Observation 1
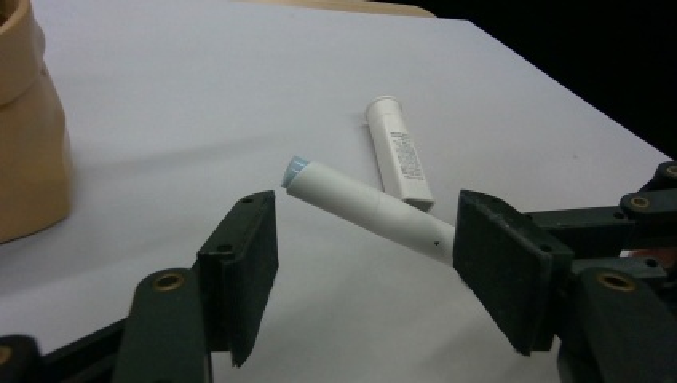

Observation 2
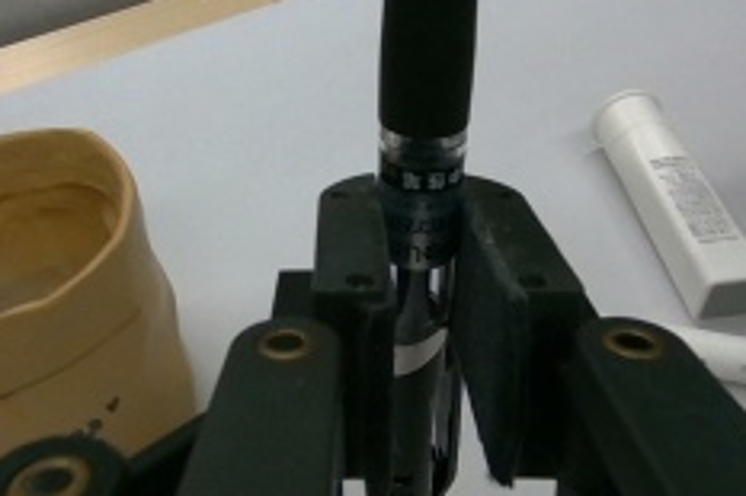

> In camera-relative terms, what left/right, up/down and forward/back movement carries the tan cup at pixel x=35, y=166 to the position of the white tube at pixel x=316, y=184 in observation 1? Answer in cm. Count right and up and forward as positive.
9.6, -0.6, -1.5
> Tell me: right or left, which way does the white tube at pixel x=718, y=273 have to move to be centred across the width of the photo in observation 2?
left
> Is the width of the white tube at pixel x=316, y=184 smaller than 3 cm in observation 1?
Yes
